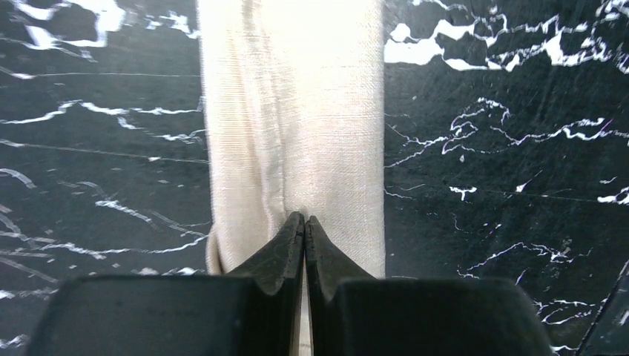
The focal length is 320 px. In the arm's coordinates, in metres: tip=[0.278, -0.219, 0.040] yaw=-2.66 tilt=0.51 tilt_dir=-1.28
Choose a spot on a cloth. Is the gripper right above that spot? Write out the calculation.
Cloth: at (291, 52)
Spot straight below the gripper: (302, 211)
Offset right in the image ≈ -0.004 m
Offset up in the image ≈ 0.072 m
Image right, in the arm's axes = (cos(yaw), sin(yaw)) = (cos(-2.66), sin(-2.66)) = (-0.886, -0.463)
Image up, in the arm's axes = (-sin(yaw), cos(yaw)) = (0.463, -0.886)
Move = offset right · image right + offset up · image up = -0.004 · (-0.886, -0.463) + 0.072 · (0.463, -0.886) = (0.037, -0.062) m
New position = tip + move = (0.278, -0.219) + (0.037, -0.062) = (0.315, -0.281) m
Length of the move = √(0.037² + (-0.062)²) = 0.072 m
Lined up (within 0.02 m)? 0.072 ≥ 0.02, so no
